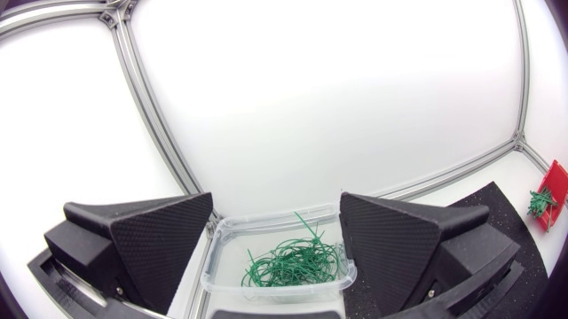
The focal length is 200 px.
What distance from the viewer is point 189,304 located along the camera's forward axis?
363mm

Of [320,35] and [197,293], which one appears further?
[197,293]

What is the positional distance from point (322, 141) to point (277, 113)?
0.129 m

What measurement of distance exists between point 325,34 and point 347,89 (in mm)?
130

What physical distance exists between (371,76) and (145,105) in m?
0.533

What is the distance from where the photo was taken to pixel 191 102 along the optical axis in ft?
1.466

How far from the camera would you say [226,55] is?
39.3cm

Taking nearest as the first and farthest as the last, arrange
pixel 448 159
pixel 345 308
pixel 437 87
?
1. pixel 345 308
2. pixel 437 87
3. pixel 448 159

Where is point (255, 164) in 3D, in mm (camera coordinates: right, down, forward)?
(-53, 51, 521)

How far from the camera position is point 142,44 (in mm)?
376

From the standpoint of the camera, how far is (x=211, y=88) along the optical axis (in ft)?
1.407

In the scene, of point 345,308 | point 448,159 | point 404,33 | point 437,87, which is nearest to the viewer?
point 345,308

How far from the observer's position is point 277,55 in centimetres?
39.0

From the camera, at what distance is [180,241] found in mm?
62

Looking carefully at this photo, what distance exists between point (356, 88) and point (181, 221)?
0.437 metres

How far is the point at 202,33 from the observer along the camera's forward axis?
1.210 ft

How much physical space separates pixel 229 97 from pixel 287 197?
1.053 ft

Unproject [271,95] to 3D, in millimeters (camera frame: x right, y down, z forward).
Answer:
(-10, -109, 432)

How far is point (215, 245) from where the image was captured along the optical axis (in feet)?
1.316

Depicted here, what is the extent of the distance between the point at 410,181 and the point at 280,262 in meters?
0.452

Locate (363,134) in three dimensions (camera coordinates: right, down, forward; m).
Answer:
(0.216, -0.026, 0.463)

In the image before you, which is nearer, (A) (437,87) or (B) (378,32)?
(B) (378,32)

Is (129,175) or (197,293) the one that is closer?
(129,175)
